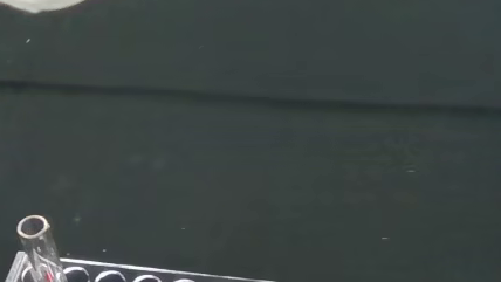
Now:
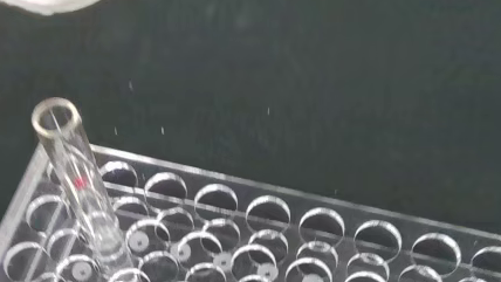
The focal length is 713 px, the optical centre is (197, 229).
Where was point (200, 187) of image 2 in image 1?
[135, 277]
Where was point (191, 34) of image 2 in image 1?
[121, 178]
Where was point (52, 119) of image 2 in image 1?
[30, 228]
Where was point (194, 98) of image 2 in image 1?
[128, 224]
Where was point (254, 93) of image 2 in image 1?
[172, 216]
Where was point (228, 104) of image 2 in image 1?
[154, 226]
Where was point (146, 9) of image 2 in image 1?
[86, 164]
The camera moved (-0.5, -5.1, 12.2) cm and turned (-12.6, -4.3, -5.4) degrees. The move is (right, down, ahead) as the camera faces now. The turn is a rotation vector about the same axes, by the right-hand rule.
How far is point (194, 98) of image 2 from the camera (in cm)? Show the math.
Match in image 1: (128, 224)
Lens distortion: small
Without the rotation = (128, 224) rotated by (12.6, 4.3, 5.4) degrees = (189, 61)
Disparity in y = 61 - 98 = -37 px
Pixels from centre = 61 - 229 = -168 px
Depth = (focal length * move down - pixels from centre * move ahead) / disparity = (713 * (-5.1) - (-168) * 12.2) / (-37) = (-3636.3 - (-2049.6)) / (-37) = -1586.7 / (-37) = 42.9 cm
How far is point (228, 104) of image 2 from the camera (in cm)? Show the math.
Match in image 1: (154, 226)
Lens distortion: small
Without the rotation = (154, 226) rotated by (12.6, 4.3, 5.4) degrees = (215, 65)
Disparity in y = 65 - 104 = -39 px
Pixels from centre = 65 - 229 = -164 px
Depth = (focal length * move down - pixels from centre * move ahead) / disparity = (713 * (-5.1) - (-164) * 12.2) / (-39) = (-3636.3 - (-2000.8)) / (-39) = -1635.5 / (-39) = 41.9 cm
